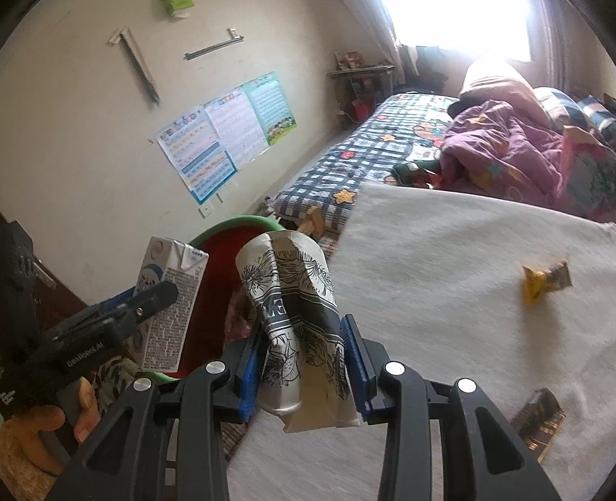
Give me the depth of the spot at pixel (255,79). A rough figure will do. 157 centimetres
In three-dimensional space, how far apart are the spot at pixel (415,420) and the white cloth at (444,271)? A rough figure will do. 24 centimetres
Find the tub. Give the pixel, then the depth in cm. (219,248), 37 centimetres
